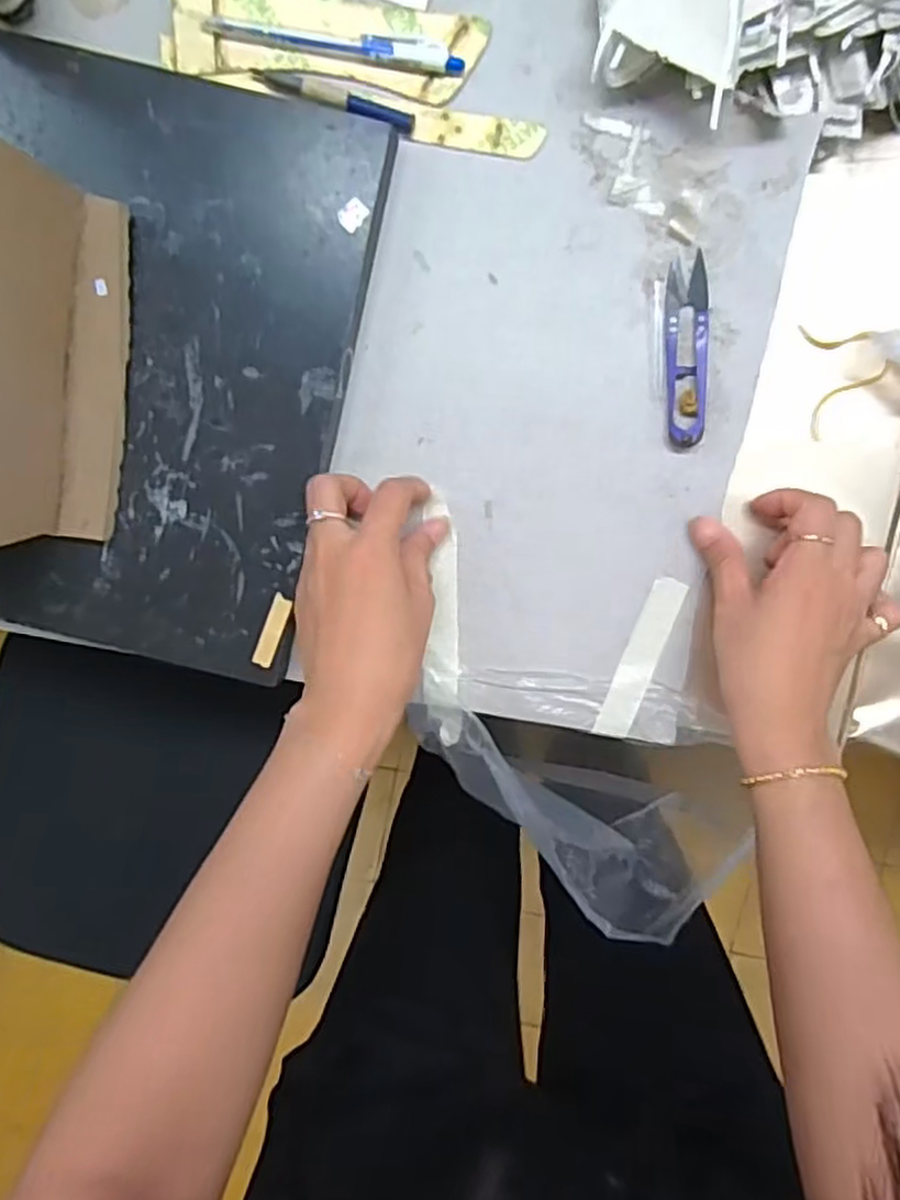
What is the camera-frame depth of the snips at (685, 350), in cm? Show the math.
Opposite edges: (695, 252), (694, 447)
Real size across the view ≈ 10.6 cm
Apparent size = √((695 - 694)² + (447 - 252)²) = 195 px
Focal length ≈ 770 px
Depth = focal length · real size / apparent size = 770 · 10.6 / 195 = 41.9 cm
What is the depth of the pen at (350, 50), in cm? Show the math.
Opposite edges: (202, 23), (466, 65)
Real size across the view ≈ 13.9 cm
Apparent size = √((466 - 202)² + (65 - 23)²) = 267 px
Depth = focal length · real size / apparent size = 770 · 13.9 / 267 = 40.1 cm
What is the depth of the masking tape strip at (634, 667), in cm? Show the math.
Opposite edges: (674, 578), (607, 736)
Real size across the view ≈ 10.0 cm
Apparent size = √((674 - 607)² + (736 - 578)²) = 172 px
Depth = focal length · real size / apparent size = 770 · 10.0 / 172 = 44.8 cm
